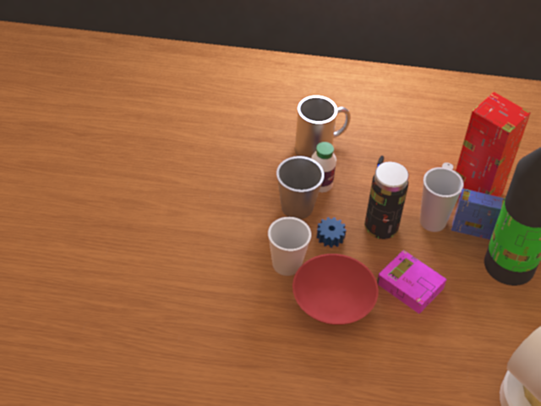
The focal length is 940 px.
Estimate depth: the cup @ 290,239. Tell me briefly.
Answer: 1.59 meters, roughly.
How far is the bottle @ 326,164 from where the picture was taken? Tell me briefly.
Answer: Roughly 1.66 meters from the viewpoint.
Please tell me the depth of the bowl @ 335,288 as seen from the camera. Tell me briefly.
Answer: It's roughly 1.56 meters from the lens.
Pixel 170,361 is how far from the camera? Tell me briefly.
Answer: 1.47 meters.
